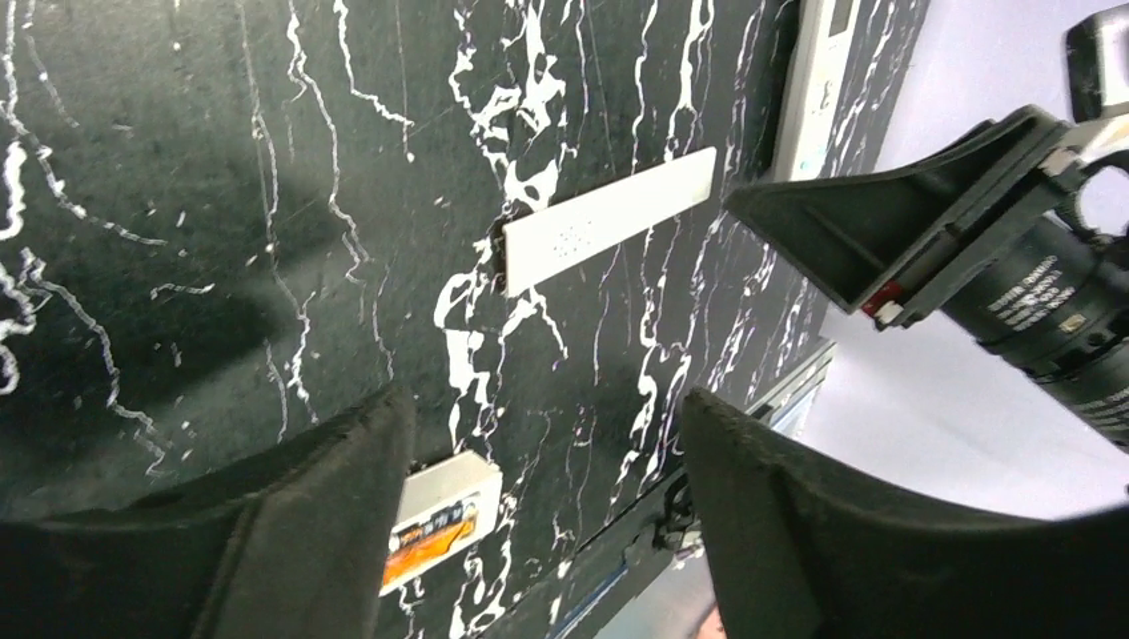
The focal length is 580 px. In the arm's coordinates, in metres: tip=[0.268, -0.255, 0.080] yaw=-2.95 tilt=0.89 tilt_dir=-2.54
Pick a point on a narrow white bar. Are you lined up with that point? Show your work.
Narrow white bar: at (554, 238)
Where the gripper would land if it went straight down: (395, 308)
Gap right in the image: about 0.073 m
Gap up in the image: about 0.002 m
Image right, in the arm's axes = (cos(yaw), sin(yaw)) = (cos(-2.95), sin(-2.95)) = (-0.982, -0.190)
Image up, in the arm's axes = (-sin(yaw), cos(yaw)) = (0.190, -0.982)
Move = gap right * image right + gap up * image up = 0.073 * (-0.982, -0.190) + 0.002 * (0.190, -0.982) = (-0.071, -0.016) m
Target = tip + move = (0.268, -0.255) + (-0.071, -0.016) = (0.197, -0.271) m
Distance to move = sqrt((-0.071)^2 + (-0.016)^2) = 0.073 m
Lined up (within 0.02 m)? 0.073 >= 0.02, so no
